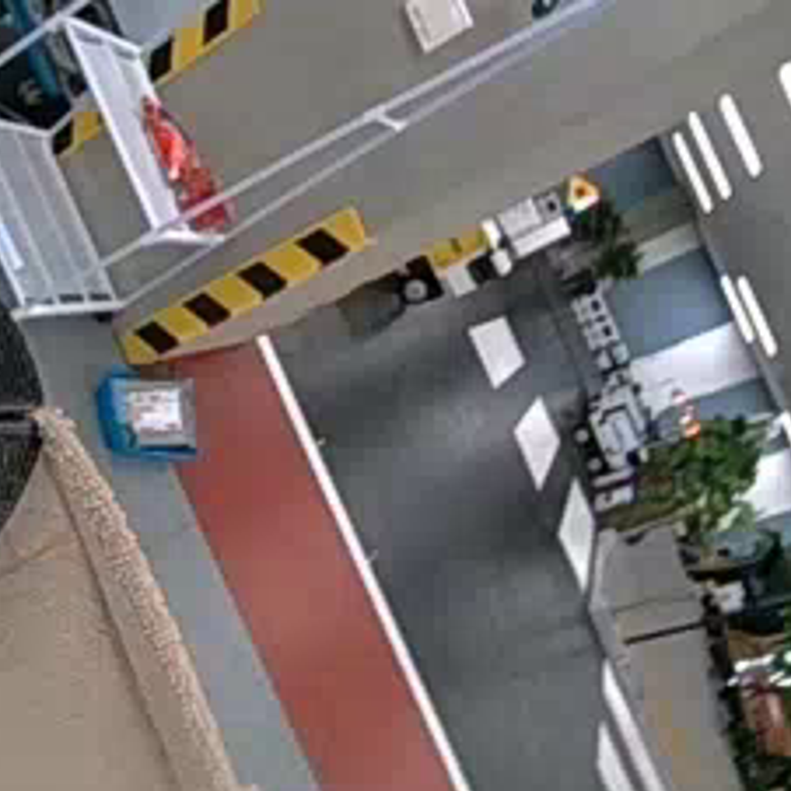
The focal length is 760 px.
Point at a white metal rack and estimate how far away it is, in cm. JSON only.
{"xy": [26, 211], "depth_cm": 197.5}
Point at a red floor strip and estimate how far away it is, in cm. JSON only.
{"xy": [306, 593], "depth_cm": 257.3}
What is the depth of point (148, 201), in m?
1.696
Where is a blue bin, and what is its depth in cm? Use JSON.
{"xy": [113, 418], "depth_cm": 198.6}
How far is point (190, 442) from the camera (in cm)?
211.0
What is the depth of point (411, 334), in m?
4.820
